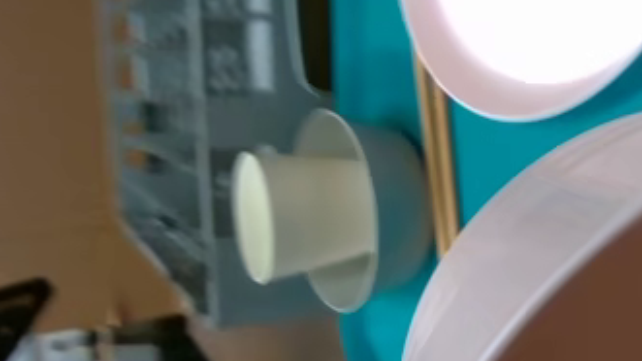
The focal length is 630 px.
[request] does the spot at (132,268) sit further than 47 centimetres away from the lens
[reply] yes
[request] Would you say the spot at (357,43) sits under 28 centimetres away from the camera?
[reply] no
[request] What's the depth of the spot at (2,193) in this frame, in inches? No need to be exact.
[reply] 37 inches
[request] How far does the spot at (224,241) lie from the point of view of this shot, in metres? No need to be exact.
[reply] 0.44 metres
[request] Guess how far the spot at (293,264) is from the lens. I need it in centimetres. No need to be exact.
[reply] 36 centimetres
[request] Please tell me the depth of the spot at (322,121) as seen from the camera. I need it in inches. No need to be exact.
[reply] 15 inches
